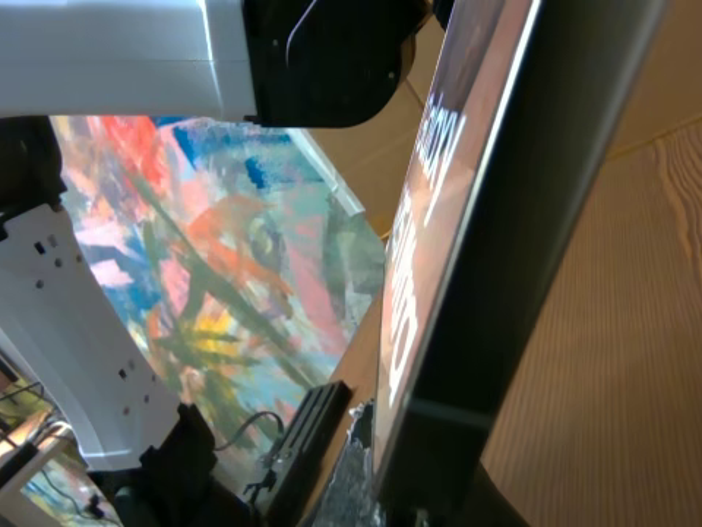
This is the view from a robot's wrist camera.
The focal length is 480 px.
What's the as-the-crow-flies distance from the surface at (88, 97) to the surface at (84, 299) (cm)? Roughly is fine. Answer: Roughly 18 centimeters in a straight line.
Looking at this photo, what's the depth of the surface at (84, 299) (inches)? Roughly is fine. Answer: That's 14 inches.
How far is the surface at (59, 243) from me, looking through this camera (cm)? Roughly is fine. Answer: Its depth is about 34 centimeters.
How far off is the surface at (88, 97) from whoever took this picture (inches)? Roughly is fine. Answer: I'd say 9 inches.
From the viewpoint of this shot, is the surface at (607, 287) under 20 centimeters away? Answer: Nope.
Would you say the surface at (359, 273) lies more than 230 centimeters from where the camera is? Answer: Nope.
